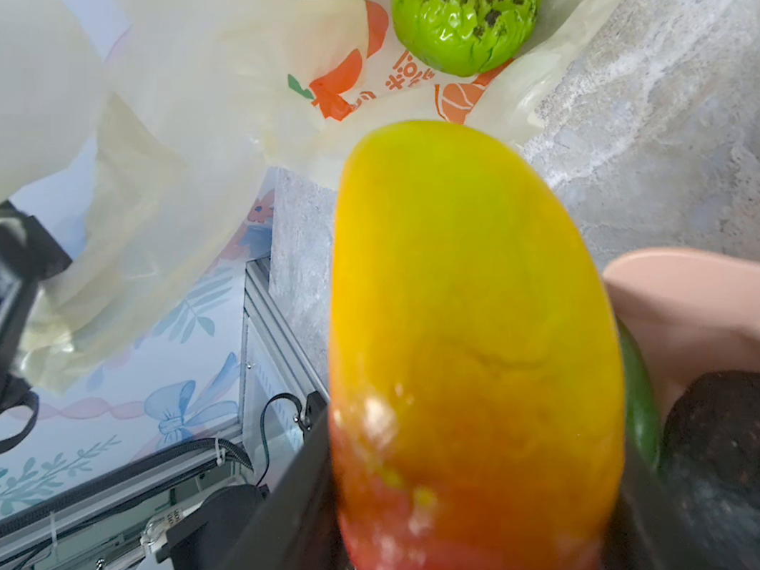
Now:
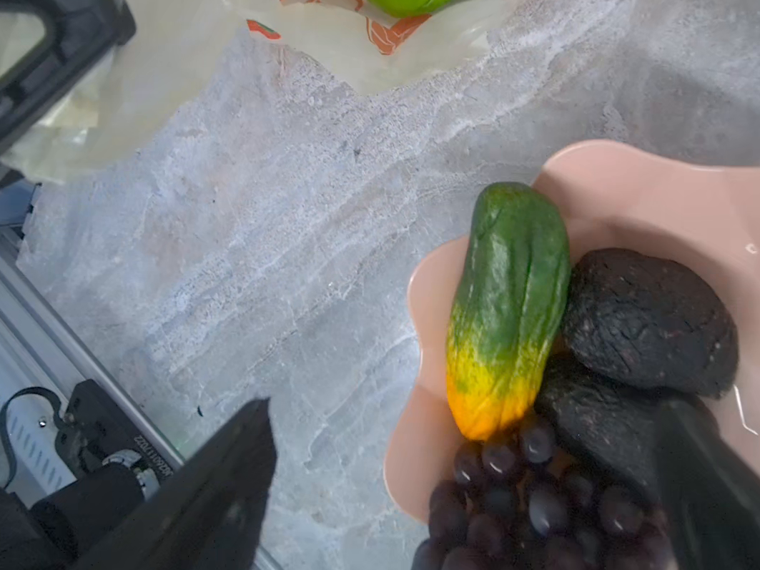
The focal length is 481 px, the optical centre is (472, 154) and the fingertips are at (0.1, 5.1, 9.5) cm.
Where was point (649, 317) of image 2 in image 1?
out of view
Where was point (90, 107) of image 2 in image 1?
[57, 327]
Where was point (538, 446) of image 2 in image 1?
out of view
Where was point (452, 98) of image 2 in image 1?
[543, 147]
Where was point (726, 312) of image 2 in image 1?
out of view
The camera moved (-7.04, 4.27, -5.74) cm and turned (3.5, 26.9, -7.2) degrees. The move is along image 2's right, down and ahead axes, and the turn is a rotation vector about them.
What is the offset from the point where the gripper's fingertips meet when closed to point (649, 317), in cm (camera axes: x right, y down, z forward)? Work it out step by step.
Same point in image 1: out of view, so can't triangulate
Depth ≈ 20.1 cm
Right of the camera ≈ 7.4 cm
Down from the camera ≈ 6.4 cm
Offset = (right, down, depth) - fingertips = (7.4, 6.4, 20.1) - (0.1, 5.1, 9.5) = (7.3, 1.3, 10.6) cm
Would the fingertips close on that exact spot? no
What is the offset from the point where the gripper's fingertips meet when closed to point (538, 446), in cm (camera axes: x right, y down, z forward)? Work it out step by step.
Same point in image 1: out of view, so can't triangulate
Depth ≈ 22.4 cm
Right of the camera ≈ 3.1 cm
Down from the camera ≈ 12.7 cm
Offset = (right, down, depth) - fingertips = (3.1, 12.7, 22.4) - (0.1, 5.1, 9.5) = (3.0, 7.6, 12.9) cm
Would the fingertips close on that exact spot? no
